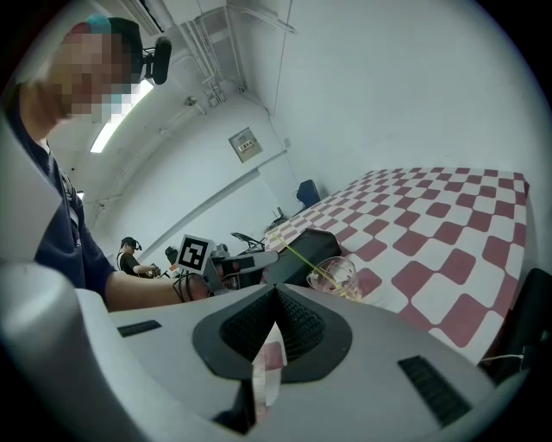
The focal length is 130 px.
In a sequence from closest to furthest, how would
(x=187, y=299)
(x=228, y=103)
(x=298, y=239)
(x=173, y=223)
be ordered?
(x=187, y=299)
(x=298, y=239)
(x=228, y=103)
(x=173, y=223)

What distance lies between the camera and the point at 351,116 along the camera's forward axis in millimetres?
721

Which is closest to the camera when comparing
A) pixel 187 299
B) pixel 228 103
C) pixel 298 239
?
pixel 187 299

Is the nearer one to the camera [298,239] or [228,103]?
[298,239]

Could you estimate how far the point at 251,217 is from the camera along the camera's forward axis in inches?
106.87

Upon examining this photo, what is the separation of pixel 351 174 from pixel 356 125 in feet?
1.698

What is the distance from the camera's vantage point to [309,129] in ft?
4.455

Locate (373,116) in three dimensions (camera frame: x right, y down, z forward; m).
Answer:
(0.605, -0.645, 0.573)

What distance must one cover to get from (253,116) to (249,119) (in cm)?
8.4

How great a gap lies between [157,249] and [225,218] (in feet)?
7.291

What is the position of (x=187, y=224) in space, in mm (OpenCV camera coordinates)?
(-2005, 84, 2627)

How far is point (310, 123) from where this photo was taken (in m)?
1.239

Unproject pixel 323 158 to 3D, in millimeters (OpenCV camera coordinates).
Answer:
(586, -774, 1492)

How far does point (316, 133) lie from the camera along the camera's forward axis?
50.58 inches

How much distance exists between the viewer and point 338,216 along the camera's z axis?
59.3 cm

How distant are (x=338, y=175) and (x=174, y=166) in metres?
3.026

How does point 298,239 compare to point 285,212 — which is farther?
point 285,212

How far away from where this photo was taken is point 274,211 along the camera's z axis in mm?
2722

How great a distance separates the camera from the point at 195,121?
2.003m

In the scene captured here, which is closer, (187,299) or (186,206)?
(187,299)

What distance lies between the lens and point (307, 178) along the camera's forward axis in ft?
7.595

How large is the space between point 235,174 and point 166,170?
5.242ft

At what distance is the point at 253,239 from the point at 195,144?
2295 mm
